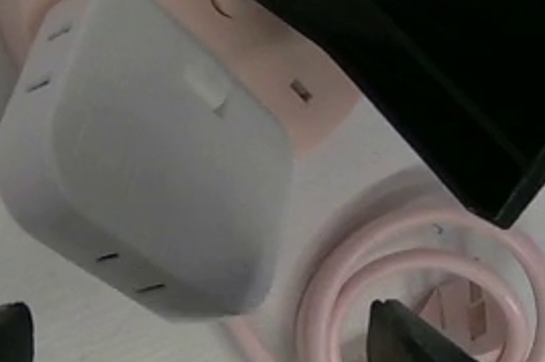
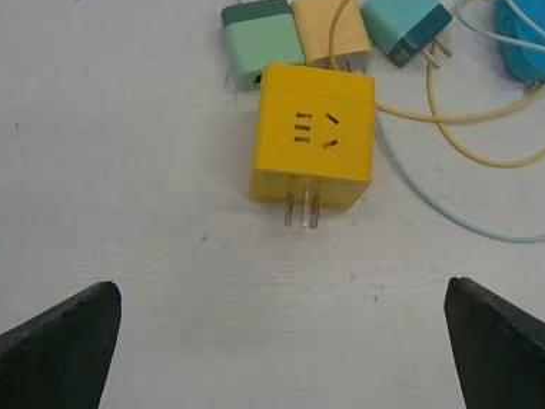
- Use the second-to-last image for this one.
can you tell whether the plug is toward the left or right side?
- left
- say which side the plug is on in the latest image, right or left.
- right
